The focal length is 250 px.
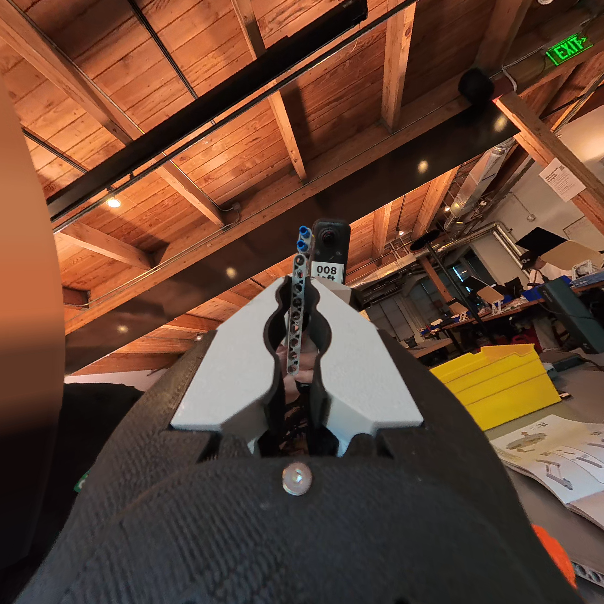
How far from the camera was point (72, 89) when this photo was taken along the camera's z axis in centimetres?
165.5

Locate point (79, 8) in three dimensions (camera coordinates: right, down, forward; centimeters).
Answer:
(-136.2, -180.2, 155.3)

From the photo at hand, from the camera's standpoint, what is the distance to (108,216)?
291.1 cm

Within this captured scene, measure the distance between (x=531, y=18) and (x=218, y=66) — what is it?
361.4 centimetres

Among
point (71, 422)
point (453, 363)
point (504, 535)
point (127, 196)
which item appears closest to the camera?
point (504, 535)

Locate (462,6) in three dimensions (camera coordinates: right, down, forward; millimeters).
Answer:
(1554, -2856, 2452)

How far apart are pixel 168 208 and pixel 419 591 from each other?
3.737 m

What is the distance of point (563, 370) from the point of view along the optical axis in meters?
0.559

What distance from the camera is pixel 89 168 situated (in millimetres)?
2384

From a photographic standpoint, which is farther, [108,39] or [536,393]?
[108,39]

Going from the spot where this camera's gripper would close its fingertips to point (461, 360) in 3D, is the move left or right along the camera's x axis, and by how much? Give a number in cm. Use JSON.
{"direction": "right", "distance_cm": 41.4}

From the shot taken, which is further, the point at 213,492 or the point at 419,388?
the point at 419,388

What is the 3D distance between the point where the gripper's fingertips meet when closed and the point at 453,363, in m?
0.662

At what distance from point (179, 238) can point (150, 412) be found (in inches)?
162.55

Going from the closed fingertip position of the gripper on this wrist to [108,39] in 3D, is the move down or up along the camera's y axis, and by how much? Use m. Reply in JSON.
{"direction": "up", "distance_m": 1.760}

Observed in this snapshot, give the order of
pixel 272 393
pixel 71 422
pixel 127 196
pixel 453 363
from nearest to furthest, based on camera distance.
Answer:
pixel 272 393 < pixel 71 422 < pixel 453 363 < pixel 127 196

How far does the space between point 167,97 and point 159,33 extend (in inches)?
16.18

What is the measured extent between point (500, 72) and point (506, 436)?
173.41 inches

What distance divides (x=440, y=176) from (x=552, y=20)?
2.079 metres

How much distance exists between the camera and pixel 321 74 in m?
2.451

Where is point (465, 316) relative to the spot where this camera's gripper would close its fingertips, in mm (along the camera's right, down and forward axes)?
(2809, 264, 4200)

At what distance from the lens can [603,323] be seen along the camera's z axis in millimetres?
2331

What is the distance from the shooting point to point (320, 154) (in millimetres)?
3368

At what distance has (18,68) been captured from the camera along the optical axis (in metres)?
1.666

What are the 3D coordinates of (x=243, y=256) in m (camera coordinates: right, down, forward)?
(-0.795, -0.621, 3.436)

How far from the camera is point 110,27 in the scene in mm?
1672

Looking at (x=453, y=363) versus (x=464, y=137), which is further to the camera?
(x=464, y=137)
